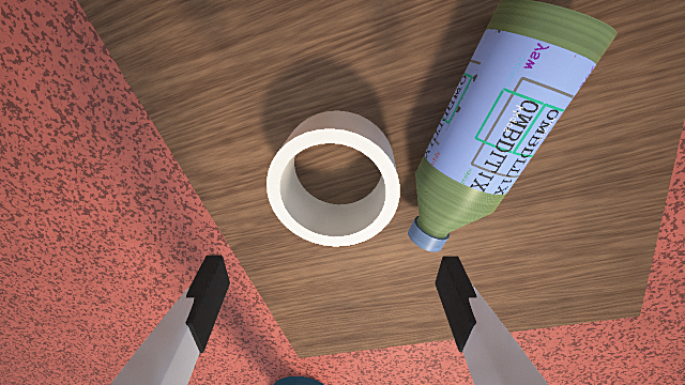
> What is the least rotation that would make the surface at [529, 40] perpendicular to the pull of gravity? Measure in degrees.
36
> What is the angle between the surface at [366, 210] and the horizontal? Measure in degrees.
90
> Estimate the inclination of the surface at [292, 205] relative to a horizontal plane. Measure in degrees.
90
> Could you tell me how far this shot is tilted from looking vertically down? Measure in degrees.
29
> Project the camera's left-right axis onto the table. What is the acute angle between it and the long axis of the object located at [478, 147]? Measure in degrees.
72
